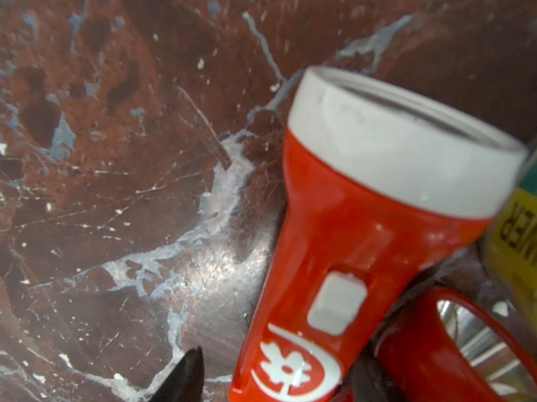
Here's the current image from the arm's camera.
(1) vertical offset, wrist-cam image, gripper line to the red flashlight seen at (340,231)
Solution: Go 57 mm up.
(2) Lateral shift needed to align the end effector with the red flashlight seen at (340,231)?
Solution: Roughly 13 mm to the right.
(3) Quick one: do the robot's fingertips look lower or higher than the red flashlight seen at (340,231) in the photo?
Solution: The robot's fingertips are lower in the photo.
